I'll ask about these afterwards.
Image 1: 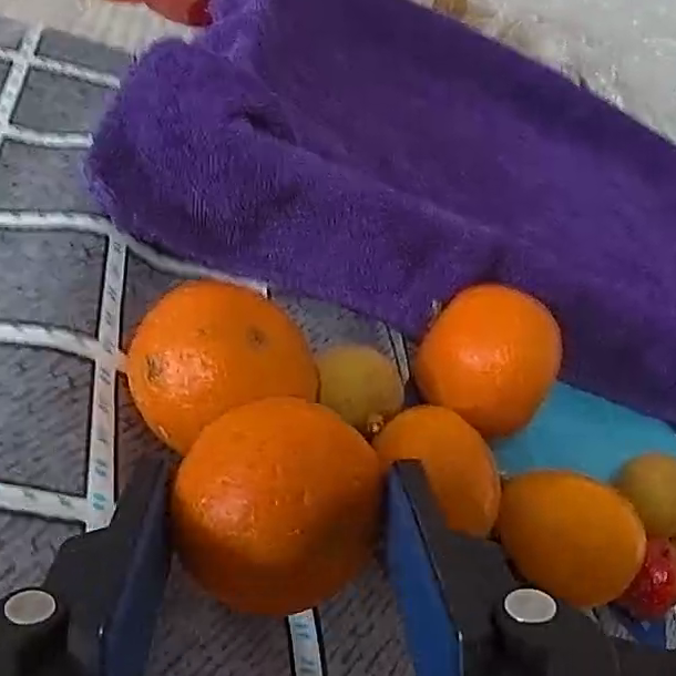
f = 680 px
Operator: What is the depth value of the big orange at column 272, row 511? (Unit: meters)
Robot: 0.102
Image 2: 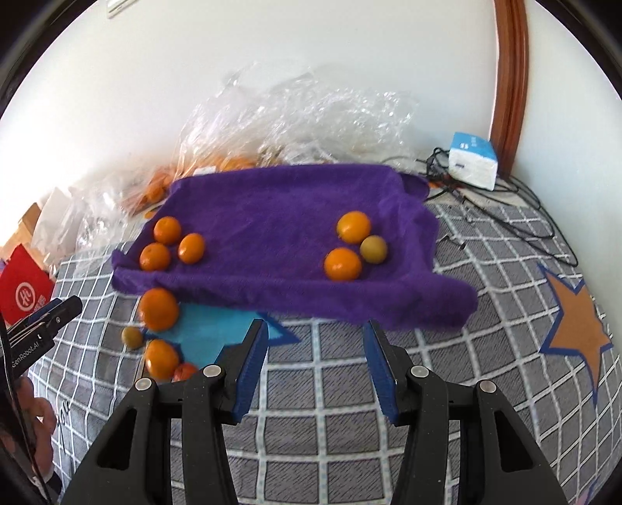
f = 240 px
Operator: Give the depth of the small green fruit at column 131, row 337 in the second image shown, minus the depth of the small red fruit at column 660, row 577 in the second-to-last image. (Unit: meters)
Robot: 0.031
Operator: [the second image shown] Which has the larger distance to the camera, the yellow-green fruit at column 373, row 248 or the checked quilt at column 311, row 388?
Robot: yellow-green fruit
